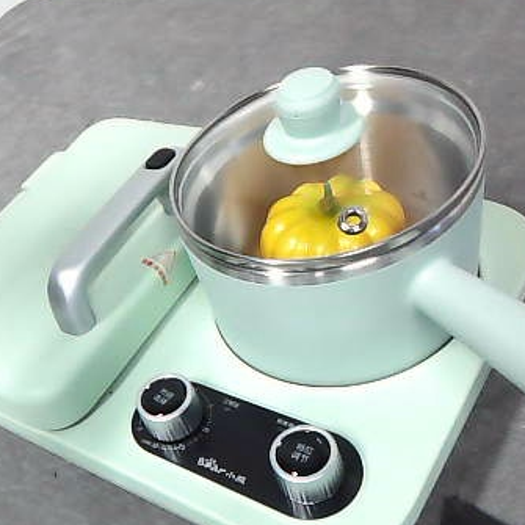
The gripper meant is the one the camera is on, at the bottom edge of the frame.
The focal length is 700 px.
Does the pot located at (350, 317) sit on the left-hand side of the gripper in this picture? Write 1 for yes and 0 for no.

0

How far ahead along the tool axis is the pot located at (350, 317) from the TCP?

Approx. 0.216 metres

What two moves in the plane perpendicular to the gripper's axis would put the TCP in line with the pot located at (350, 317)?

Right by 0.082 metres; down by 0.034 metres

